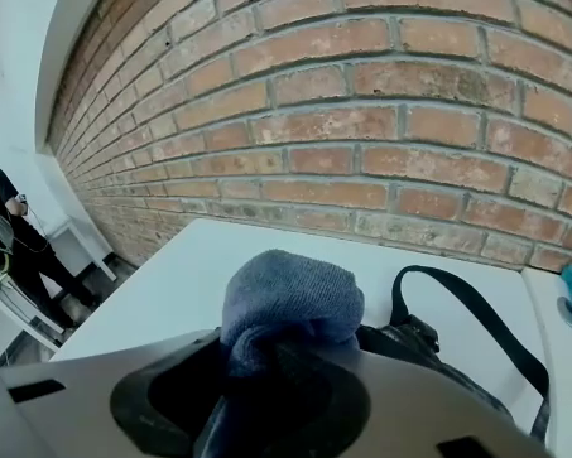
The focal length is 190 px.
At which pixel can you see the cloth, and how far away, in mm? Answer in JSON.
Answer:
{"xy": [292, 289], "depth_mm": 95}

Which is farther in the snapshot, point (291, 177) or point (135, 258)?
point (135, 258)

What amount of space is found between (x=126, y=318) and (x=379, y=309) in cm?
45.0

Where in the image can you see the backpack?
(442,370)

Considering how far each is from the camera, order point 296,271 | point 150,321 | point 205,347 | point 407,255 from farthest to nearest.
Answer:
point 407,255 > point 150,321 > point 296,271 > point 205,347

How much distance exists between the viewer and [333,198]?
13.87 inches

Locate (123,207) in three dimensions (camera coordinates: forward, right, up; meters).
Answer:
(0.771, -0.848, 0.126)

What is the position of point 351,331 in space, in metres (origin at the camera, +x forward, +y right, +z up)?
(0.101, 0.039, -0.057)

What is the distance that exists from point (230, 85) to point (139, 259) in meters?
1.460

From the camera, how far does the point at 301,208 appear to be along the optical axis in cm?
39.1

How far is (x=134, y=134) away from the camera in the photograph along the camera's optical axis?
431mm

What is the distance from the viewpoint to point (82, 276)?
136.8 cm

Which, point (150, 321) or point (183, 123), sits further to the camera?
point (183, 123)

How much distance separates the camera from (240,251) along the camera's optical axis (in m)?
0.401

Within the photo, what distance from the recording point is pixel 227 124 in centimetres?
33.3

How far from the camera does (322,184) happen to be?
1.130 feet

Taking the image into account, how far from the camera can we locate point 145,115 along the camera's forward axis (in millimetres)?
377

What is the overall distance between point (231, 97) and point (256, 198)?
0.211 m

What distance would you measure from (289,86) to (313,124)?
0.070 metres
